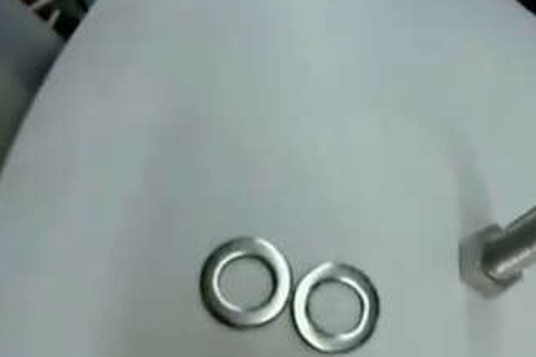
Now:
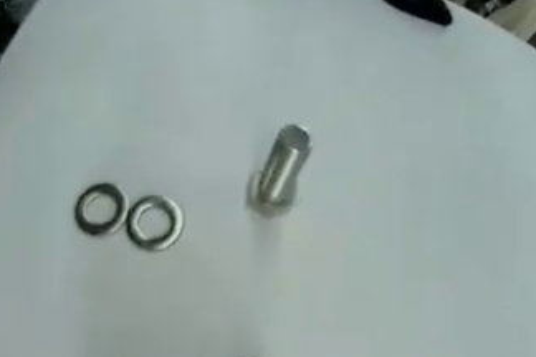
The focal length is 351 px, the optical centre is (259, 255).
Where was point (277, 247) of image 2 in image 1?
[492, 339]
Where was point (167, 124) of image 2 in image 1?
[333, 144]
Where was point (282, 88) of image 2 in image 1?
[466, 104]
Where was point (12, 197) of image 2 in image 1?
[85, 247]
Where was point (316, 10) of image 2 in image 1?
[465, 8]
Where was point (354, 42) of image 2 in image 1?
[515, 51]
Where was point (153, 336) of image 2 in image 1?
out of view
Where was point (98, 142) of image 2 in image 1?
[226, 166]
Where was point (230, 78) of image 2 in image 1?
[403, 84]
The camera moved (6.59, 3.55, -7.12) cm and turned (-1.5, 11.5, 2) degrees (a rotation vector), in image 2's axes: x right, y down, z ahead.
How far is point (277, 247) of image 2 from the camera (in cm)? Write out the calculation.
Match in image 1: (492, 339)
Lens distortion: too large to triangulate
Estimated depth ≈ 21.7 cm
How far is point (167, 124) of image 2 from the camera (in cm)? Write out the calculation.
Match in image 1: (333, 144)
Lens distortion: too large to triangulate
Estimated depth ≈ 22.9 cm
